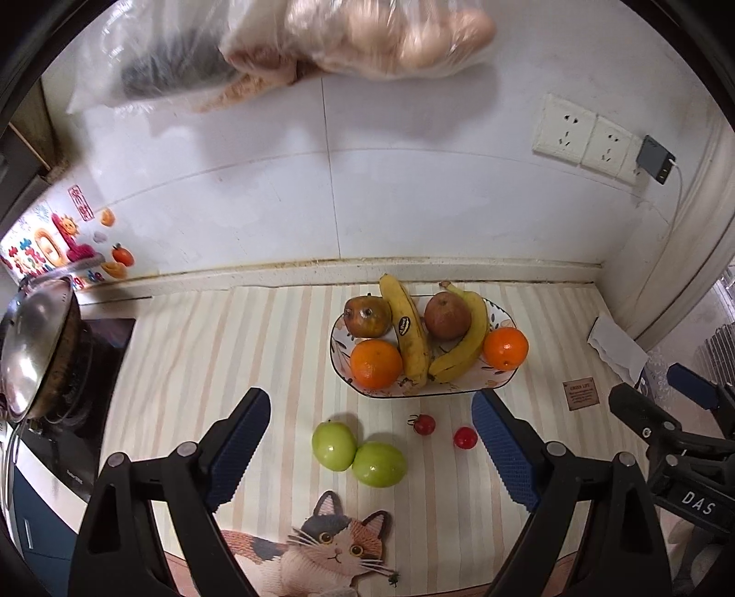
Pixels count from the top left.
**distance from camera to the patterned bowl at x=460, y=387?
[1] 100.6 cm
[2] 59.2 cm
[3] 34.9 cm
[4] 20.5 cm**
3

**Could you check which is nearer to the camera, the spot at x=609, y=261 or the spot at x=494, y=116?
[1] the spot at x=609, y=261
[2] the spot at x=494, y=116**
2

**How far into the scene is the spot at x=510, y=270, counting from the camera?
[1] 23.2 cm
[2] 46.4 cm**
2

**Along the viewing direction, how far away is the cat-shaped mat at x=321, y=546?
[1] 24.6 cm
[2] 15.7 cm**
1

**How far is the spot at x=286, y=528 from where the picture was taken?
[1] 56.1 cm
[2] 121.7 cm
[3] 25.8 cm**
3

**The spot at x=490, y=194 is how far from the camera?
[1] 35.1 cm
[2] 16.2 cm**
1

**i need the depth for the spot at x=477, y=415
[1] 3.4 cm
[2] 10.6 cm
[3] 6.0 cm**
2

